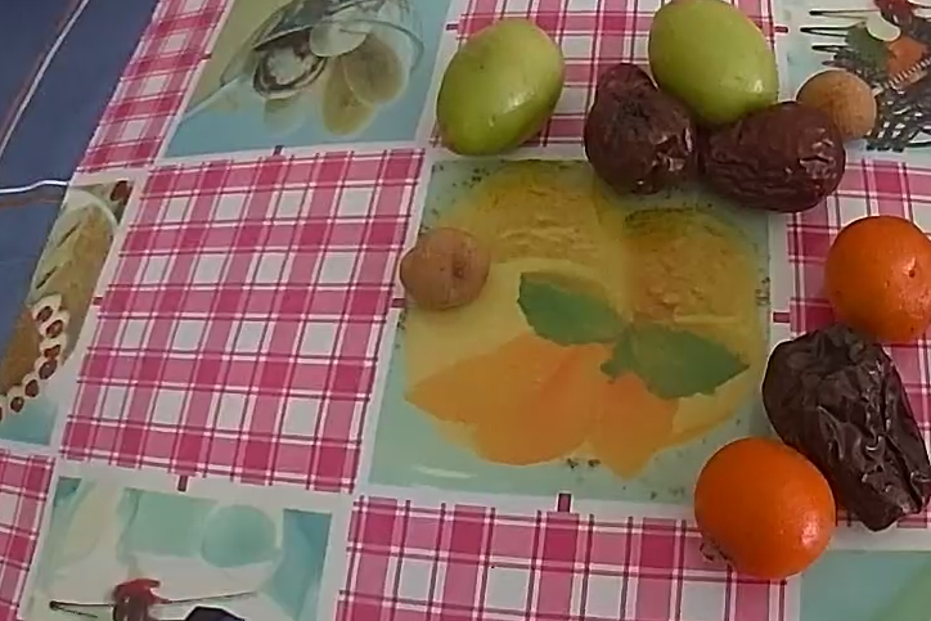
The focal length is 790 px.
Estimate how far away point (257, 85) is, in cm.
28.7
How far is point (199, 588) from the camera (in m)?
0.211
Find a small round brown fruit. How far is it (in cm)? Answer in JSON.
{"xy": [442, 270], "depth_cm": 22.7}
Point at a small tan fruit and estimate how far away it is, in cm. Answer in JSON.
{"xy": [842, 95], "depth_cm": 22.6}
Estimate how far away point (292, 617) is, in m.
0.205
